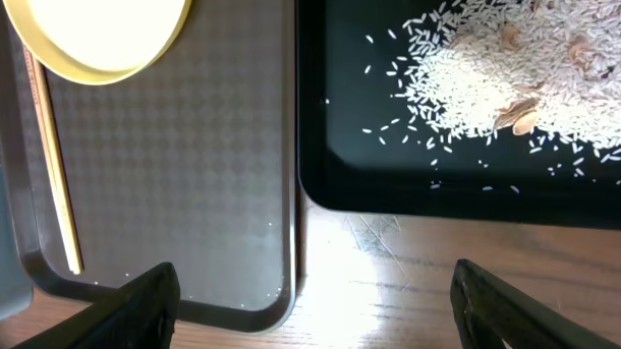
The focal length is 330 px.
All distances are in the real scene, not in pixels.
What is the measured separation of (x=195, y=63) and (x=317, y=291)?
0.212 m

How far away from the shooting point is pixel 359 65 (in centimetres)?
23.4

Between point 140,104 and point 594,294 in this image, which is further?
point 140,104

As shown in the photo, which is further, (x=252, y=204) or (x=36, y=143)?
(x=36, y=143)

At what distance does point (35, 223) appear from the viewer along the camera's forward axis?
13.38 inches

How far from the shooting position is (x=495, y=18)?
0.677ft

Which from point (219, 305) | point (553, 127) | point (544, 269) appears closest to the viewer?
point (553, 127)

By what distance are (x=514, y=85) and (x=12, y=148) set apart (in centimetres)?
44.1

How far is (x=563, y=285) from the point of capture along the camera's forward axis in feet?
0.756

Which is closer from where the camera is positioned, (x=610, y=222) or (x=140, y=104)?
(x=610, y=222)

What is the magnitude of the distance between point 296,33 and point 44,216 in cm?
31.9

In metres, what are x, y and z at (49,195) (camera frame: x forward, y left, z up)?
(0.329, 0.264, -0.022)

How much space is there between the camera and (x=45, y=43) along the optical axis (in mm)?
289

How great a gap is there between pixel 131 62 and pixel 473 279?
298mm

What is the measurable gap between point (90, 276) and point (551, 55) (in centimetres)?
43.6

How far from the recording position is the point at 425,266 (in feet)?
0.827

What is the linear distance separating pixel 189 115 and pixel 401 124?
171 mm

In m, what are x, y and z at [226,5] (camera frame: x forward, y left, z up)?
(0.250, 0.064, 0.130)

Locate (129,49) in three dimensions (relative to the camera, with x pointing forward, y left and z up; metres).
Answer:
(0.274, 0.153, 0.106)

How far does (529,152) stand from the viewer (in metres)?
0.217

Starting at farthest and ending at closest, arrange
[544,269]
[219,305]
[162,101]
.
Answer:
[219,305], [162,101], [544,269]

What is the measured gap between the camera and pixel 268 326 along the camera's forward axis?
0.281 m

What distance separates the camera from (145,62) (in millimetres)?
265
